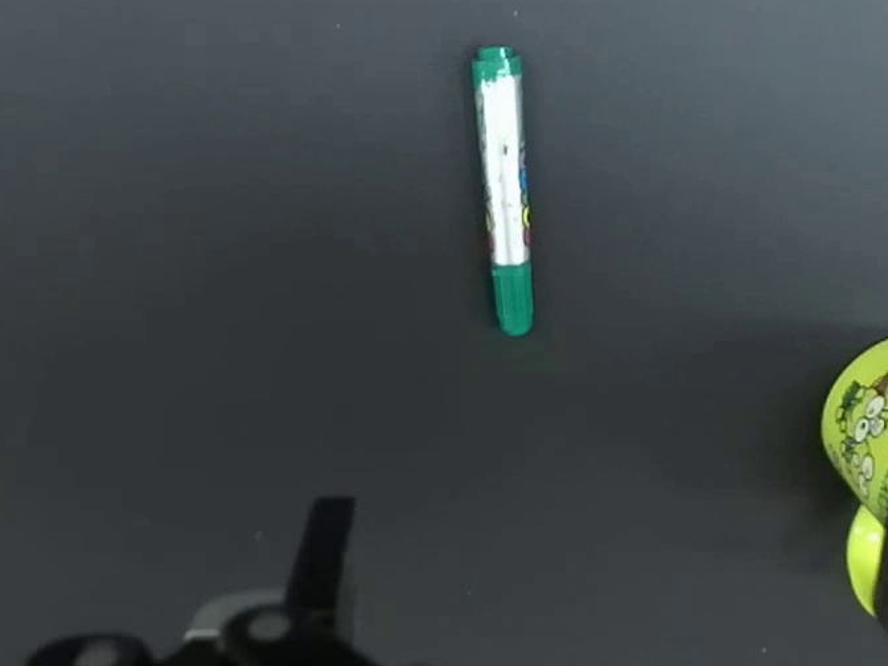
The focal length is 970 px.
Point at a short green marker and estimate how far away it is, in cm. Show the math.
Position in the image: (494, 62)
Opposite edges: (495, 46), (511, 334)
Size in the image = sqrt((511 - 495)**2 + (334 - 46)**2) = 288 px
True size ~ 11.9 cm
Distance from the camera = focal length * true size / size in the image = 970 * 11.9 / 288 = 40.1 cm
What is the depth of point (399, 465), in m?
0.470
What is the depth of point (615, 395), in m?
0.456
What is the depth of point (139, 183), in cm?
41.3
